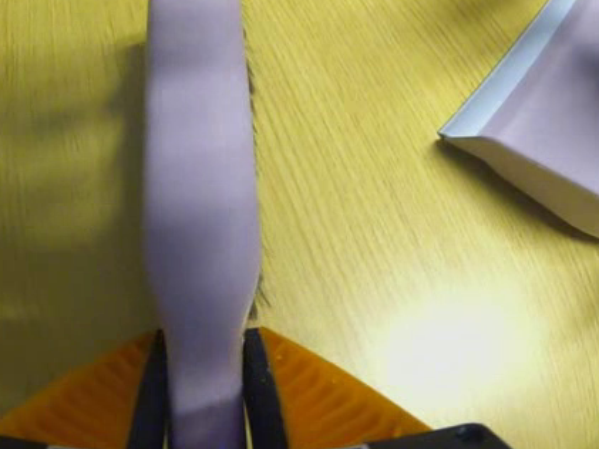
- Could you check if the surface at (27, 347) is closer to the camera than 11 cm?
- No.
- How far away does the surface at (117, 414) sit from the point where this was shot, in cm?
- 8.9 cm.
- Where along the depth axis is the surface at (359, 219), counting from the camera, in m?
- 0.181 m.
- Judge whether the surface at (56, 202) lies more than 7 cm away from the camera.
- Yes.
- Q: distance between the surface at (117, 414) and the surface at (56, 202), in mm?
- 112 mm.
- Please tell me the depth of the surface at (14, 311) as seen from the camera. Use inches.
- 6.1 in.
